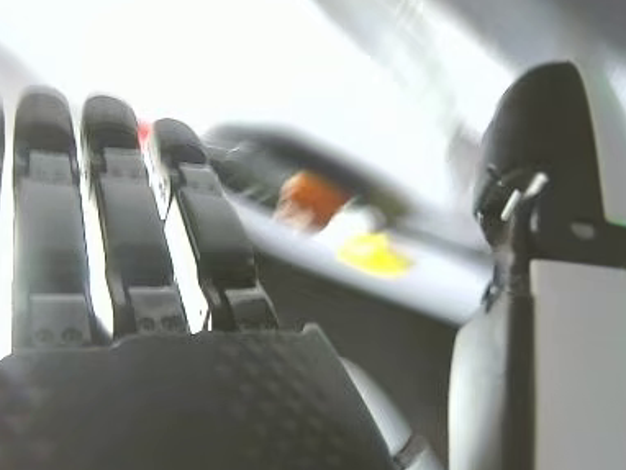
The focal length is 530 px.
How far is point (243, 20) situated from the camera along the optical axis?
0.684ft

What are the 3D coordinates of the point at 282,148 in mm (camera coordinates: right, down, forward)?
(-18, -51, 311)

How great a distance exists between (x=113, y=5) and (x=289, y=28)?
0.292 ft

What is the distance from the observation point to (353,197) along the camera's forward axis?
1.132ft

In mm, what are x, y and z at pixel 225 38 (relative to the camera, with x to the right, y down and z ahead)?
(-37, -84, 224)

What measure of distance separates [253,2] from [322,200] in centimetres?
16.8

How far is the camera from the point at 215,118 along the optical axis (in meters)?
0.307

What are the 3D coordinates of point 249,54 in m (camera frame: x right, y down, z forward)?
(-0.028, -0.079, 0.231)

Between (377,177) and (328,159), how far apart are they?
30mm

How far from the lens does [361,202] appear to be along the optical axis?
1.152 ft

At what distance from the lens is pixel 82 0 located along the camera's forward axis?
236mm

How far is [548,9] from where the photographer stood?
0.149 meters

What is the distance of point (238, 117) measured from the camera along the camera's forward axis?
11.48 inches

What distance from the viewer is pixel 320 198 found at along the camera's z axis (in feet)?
1.141

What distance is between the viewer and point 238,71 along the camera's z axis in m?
0.247
